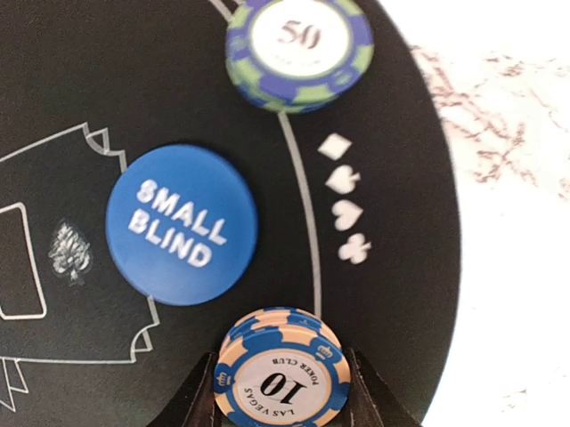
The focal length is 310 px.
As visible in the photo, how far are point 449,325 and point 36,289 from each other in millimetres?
158

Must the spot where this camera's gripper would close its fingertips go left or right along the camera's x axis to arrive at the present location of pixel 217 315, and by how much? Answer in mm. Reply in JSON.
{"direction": "left", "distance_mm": 20}

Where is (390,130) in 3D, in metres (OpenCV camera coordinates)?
(0.036, -0.026, 0.092)

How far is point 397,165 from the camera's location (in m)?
0.09

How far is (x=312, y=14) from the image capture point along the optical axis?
0.242ft

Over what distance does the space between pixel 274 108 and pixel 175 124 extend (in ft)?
0.10

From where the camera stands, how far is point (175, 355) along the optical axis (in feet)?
0.31

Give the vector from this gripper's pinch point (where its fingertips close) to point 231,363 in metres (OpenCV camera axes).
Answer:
(-0.014, -0.010, -0.017)

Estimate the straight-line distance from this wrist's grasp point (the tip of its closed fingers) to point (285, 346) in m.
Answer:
0.02

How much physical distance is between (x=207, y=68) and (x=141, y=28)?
0.03m

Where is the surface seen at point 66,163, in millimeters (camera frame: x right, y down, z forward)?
(-75, -17, 91)

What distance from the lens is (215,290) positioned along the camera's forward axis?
0.294 feet

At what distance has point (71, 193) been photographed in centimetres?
9.1

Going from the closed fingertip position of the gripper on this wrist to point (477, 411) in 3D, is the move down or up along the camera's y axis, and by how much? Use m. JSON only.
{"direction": "down", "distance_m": 0.040}

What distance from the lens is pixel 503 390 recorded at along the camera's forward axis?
10.0cm

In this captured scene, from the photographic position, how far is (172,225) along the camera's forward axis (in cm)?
8.9

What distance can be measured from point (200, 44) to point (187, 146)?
0.04 m

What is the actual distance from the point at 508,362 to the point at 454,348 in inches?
1.50

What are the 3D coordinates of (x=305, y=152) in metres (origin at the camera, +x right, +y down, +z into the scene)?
(0.008, -0.018, 0.092)

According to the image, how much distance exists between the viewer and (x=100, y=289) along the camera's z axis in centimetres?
9.3

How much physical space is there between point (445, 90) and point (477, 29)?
39 mm

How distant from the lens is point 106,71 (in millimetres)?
90
